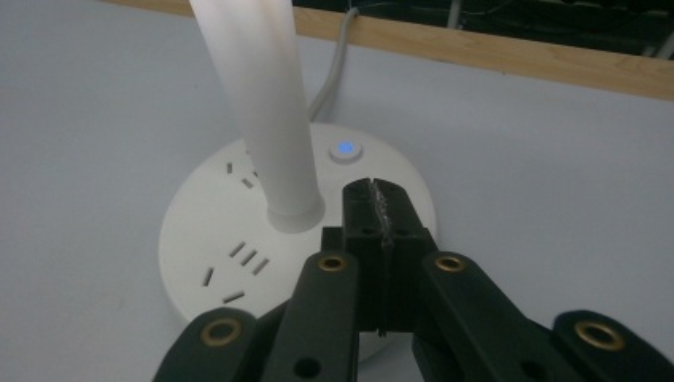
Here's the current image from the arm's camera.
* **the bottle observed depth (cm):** Not visible
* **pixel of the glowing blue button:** 344,148
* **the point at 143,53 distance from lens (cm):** 30
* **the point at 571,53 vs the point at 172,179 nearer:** point at 172,179
